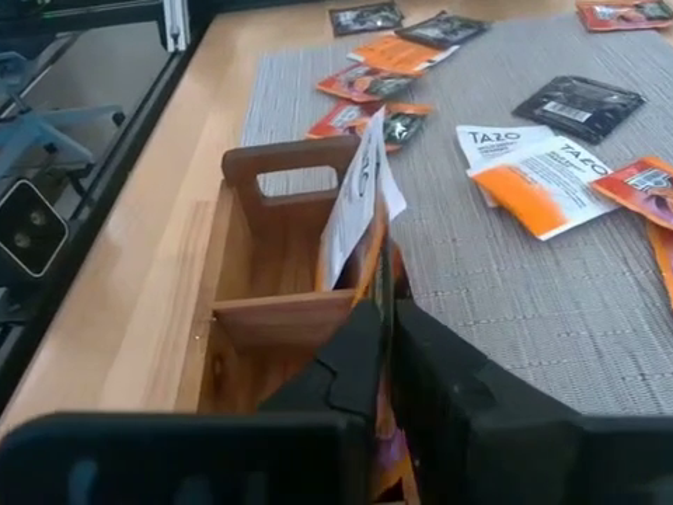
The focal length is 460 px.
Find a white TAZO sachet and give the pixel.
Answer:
(354, 211)

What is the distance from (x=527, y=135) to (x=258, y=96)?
0.741ft

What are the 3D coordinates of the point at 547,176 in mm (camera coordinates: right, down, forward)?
(123, -45, 261)

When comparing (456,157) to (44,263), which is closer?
(44,263)

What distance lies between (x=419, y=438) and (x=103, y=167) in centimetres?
33.7

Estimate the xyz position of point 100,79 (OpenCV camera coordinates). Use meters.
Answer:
(-1.235, -0.907, 2.379)

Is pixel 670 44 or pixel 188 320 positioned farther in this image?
pixel 670 44

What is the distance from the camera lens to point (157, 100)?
41.0 centimetres

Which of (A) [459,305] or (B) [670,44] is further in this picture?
(B) [670,44]

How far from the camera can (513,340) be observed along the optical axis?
204mm

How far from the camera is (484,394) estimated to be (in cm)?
6.3

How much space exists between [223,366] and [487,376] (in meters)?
0.131

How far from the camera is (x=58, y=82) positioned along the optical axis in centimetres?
243.0

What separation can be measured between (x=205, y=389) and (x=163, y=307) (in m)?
0.100

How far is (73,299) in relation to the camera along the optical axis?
25.7 cm

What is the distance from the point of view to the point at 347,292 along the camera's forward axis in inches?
6.81

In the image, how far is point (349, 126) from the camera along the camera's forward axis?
335 millimetres

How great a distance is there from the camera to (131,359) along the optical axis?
0.737 ft
